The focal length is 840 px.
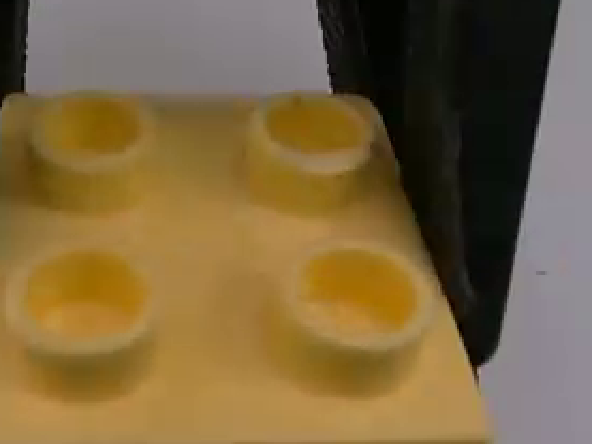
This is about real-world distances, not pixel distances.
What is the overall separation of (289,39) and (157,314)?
152 millimetres

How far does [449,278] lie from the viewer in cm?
6.2

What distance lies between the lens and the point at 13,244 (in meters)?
0.058

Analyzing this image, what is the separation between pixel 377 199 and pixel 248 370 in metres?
0.020

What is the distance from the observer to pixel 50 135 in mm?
63

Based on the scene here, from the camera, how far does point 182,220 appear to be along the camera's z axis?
0.062 m

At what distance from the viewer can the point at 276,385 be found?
53 mm

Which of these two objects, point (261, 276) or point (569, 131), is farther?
point (569, 131)

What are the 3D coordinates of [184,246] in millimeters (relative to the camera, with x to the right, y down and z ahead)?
(-8, 2, 60)

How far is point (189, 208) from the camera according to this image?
0.063 m

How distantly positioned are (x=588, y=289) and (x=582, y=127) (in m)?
0.047

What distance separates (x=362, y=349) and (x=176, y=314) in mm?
13

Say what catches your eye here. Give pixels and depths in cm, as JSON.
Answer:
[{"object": "yellow four-stud brick", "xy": [197, 295], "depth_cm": 5.7}]

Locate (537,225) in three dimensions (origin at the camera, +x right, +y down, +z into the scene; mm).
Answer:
(44, 1, 160)

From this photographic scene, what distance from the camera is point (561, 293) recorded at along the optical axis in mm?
148

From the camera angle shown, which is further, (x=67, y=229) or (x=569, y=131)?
(x=569, y=131)

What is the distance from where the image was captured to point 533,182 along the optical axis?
16.9 cm

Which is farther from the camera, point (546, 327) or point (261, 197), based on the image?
point (546, 327)
